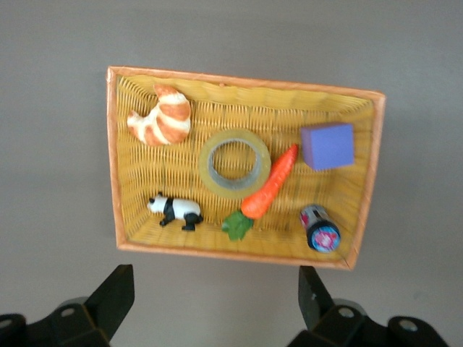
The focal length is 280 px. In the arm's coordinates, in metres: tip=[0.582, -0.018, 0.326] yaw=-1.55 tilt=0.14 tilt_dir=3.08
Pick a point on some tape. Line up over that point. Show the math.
Tape: pixel (239, 188)
Where the gripper would land: (229, 169)
Gap right in the picture: about 0.016 m
Gap up in the picture: about -0.022 m
Picture right, in the arm's axes = (cos(yaw), sin(yaw)) = (cos(-1.55), sin(-1.55)) = (0.021, -1.000)
Picture up, in the arm's axes = (-sin(yaw), cos(yaw)) = (1.000, 0.021)
Move = gap right * picture right + gap up * picture up = 0.016 * (0.021, -1.000) + (-0.022) * (1.000, 0.021) = (-0.022, -0.016) m
Goal = tip + move = (0.582, -0.018) + (-0.022, -0.016) = (0.560, -0.034) m
Length of the move = sqrt((-0.022)^2 + (-0.016)^2) = 0.027 m
Lined up to begin with (within 0.02 m)? 0.027 >= 0.02, so no
